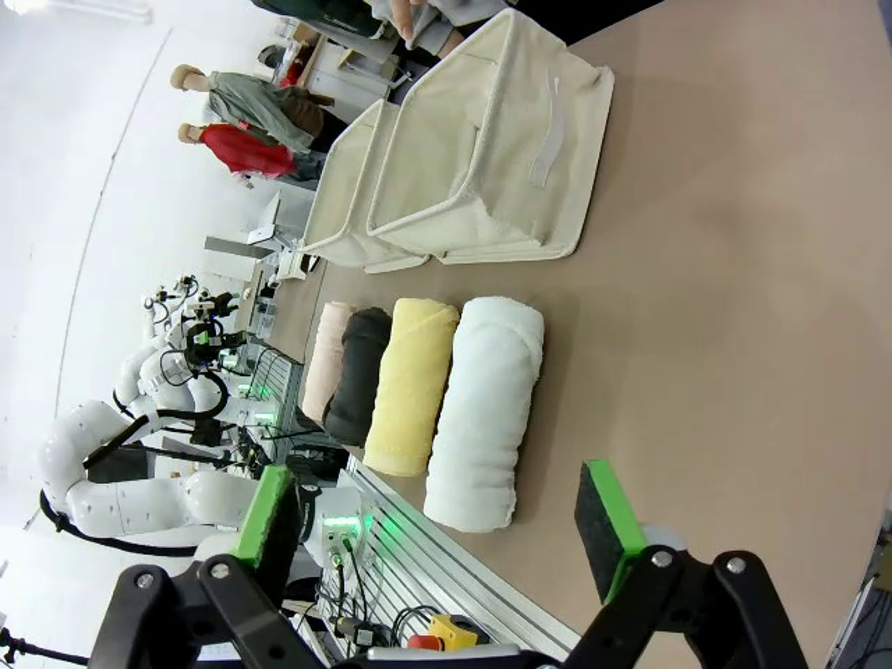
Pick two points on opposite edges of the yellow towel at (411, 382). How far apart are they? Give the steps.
Actual span ≈ 20.7 cm
Edges: (393, 473), (428, 300)
Span in the image = sqrt((428 - 393)^2 + (473 - 300)^2) = 177 px
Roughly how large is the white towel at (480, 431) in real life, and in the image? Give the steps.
Actual span ≈ 20.4 cm
Edges: (463, 529), (505, 299)
Span in the image = sqrt((505 - 463)^2 + (529 - 299)^2) = 234 px
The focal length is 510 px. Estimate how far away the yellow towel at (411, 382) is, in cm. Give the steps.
Distance = focal length * actual span / span in the image = 510 * 20.7 / 177 = 59.6 cm
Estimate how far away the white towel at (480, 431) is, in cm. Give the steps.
Distance = focal length * actual span / span in the image = 510 * 20.4 / 234 = 44.5 cm
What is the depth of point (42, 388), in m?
4.003
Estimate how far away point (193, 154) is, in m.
4.410
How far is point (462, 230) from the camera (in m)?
0.486
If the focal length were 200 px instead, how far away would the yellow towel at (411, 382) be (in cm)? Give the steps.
Distance = focal length * actual span / span in the image = 200 * 20.7 / 177 = 23.4 cm
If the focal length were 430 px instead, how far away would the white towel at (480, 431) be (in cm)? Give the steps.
Distance = focal length * actual span / span in the image = 430 * 20.4 / 234 = 37.5 cm
